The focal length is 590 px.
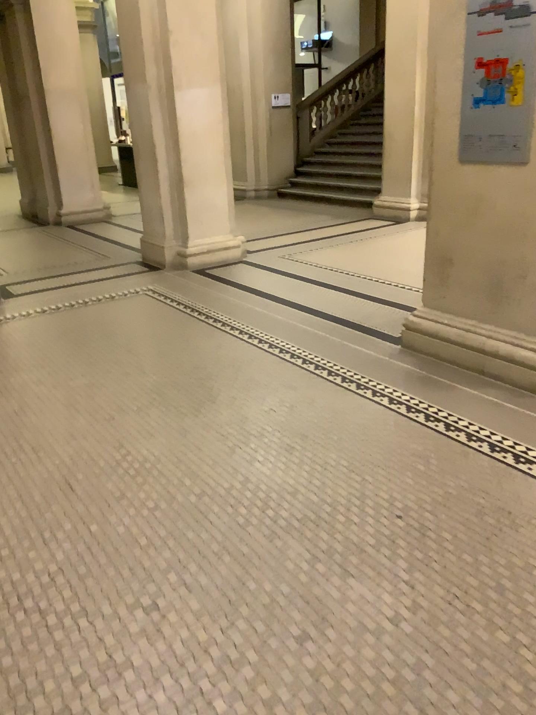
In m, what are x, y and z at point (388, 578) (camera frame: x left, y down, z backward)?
(-0.41, 0.77, -2.00)

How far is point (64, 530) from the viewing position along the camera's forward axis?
2.30m

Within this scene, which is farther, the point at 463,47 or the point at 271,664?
the point at 463,47

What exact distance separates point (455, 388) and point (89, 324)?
2.81 meters

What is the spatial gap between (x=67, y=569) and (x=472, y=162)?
2.85m

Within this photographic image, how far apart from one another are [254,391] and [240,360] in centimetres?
47

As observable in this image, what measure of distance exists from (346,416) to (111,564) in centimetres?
144

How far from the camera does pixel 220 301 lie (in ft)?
16.3

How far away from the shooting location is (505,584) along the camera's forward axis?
76.9 inches

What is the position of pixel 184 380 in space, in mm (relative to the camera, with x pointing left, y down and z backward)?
(500, 183, -3600)

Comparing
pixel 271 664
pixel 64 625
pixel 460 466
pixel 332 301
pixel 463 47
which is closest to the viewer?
pixel 271 664

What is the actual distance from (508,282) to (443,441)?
3.43 ft

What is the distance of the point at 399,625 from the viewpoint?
1.81 m

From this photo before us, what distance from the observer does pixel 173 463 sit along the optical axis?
273cm

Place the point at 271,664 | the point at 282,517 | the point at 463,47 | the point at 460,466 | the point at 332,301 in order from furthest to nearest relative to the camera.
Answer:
the point at 332,301
the point at 463,47
the point at 460,466
the point at 282,517
the point at 271,664

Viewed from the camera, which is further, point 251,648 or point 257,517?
point 257,517

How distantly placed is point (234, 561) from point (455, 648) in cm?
77

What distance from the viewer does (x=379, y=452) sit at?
2.74 m

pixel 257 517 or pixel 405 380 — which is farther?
pixel 405 380

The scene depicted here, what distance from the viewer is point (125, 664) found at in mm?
1726

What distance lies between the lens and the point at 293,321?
4.49m

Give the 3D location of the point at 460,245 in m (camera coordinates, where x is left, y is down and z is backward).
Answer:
(-1.14, -0.61, -3.51)

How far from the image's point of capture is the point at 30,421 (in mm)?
3193
